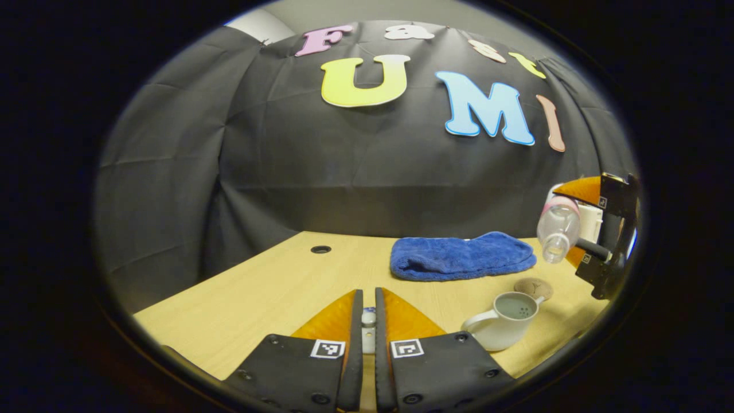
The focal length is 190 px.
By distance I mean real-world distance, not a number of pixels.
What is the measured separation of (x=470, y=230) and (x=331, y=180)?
1.695 ft

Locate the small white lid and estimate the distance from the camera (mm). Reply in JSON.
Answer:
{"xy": [368, 319], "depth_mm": 91}

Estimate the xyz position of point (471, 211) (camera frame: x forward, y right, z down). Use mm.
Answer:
(548, 349, 2)

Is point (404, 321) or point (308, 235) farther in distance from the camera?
point (308, 235)

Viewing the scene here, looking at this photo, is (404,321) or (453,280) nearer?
(404,321)

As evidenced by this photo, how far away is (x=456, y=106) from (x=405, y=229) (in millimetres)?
530

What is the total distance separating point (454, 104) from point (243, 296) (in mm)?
826

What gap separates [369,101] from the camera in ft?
1.684

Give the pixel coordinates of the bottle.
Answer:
(557, 226)

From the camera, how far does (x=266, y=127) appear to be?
55.8 cm

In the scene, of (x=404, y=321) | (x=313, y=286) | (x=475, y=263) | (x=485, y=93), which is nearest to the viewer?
(x=404, y=321)

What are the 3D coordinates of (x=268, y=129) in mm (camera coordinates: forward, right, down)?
(560, -373, -348)

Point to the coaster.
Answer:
(533, 288)

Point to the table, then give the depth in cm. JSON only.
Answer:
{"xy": [275, 287], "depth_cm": 28.4}

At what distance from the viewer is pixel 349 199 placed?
2.002 feet

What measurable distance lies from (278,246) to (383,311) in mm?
494

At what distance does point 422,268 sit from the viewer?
13.69 inches

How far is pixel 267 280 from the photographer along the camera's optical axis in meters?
0.305

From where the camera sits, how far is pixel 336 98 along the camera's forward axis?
0.524 m

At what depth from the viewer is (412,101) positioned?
1.681ft

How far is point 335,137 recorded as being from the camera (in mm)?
562
